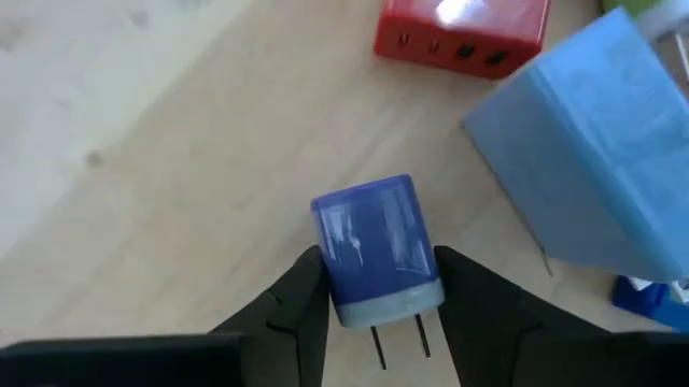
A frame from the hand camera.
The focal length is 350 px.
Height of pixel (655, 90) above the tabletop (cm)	5.1
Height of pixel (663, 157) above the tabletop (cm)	5.1
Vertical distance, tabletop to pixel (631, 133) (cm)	5.1
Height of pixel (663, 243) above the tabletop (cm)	5.1
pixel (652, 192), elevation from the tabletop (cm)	5.1
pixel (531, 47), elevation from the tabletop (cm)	2.9
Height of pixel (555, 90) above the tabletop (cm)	4.9
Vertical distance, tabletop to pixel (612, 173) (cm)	5.1
